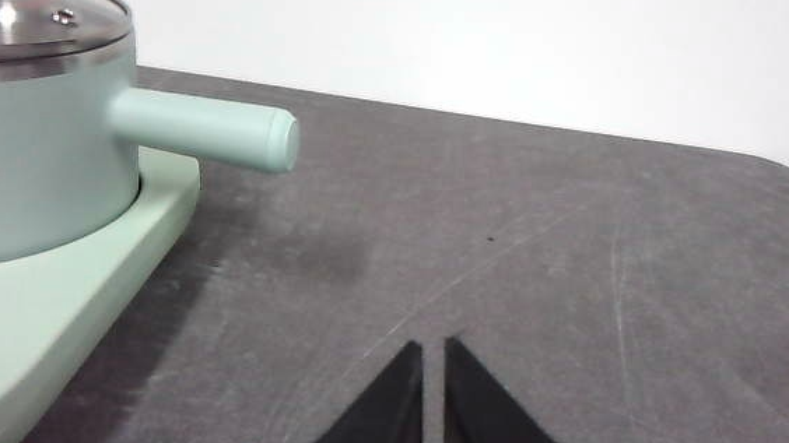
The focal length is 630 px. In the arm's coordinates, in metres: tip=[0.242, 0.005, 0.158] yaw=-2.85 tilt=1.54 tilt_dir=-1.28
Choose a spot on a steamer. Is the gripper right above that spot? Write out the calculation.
Steamer: at (35, 150)
Where the gripper would land: below the picture
Gap right in the picture ≈ -0.165 m
Gap up in the picture ≈ 0.152 m
Picture right, in the arm's axes = (cos(yaw), sin(yaw)) = (cos(-2.85), sin(-2.85)) = (-0.958, -0.287)
Picture up, in the arm's axes = (-sin(yaw), cos(yaw)) = (0.287, -0.958)
Move = gap right × picture right + gap up × picture up = -0.165 × (-0.958, -0.287) + 0.152 × (0.287, -0.958) = (0.202, -0.098) m
New position = tip + move = (0.242, 0.005) + (0.202, -0.098) = (0.444, -0.093) m
Length of the move = √(0.202² + (-0.098)²) = 0.225 m
Lined up (within 0.02 m)? 0.225 ≥ 0.02, so no
